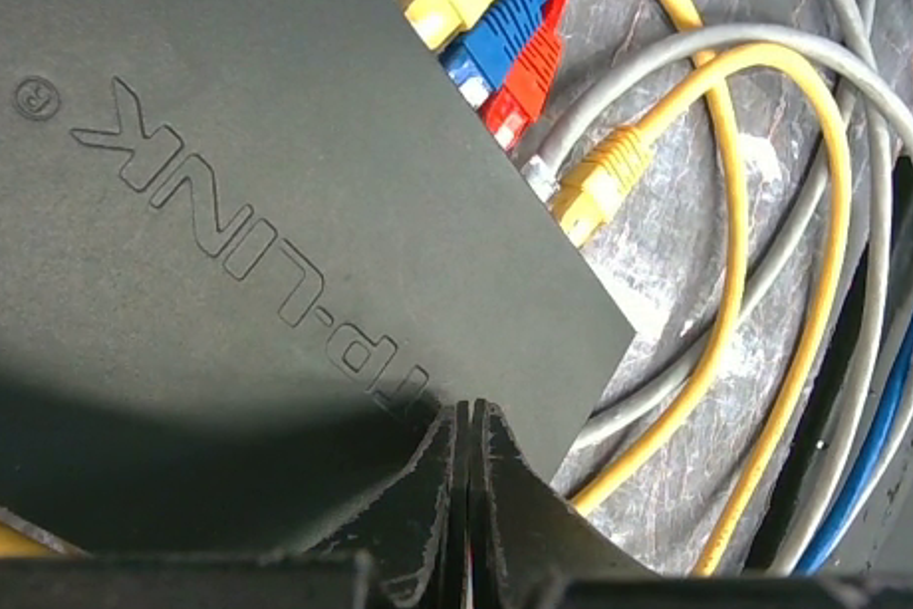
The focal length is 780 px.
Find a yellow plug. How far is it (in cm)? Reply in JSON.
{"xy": [592, 193], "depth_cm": 17.1}
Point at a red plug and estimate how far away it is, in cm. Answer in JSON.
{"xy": [517, 104], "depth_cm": 16.3}
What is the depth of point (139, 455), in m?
0.11
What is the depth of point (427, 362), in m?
0.14
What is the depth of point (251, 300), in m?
0.12
